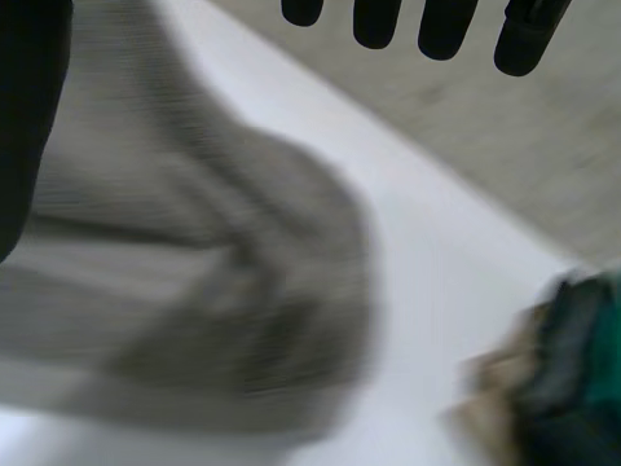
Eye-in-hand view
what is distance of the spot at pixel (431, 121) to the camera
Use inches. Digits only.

27.2

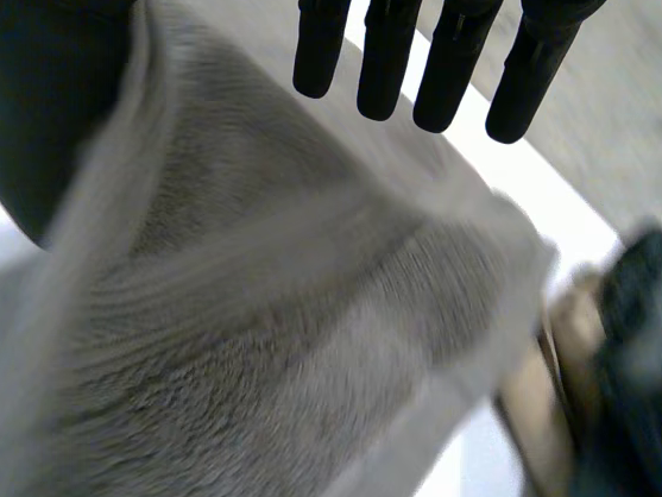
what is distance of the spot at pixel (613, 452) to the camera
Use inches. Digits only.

6.3

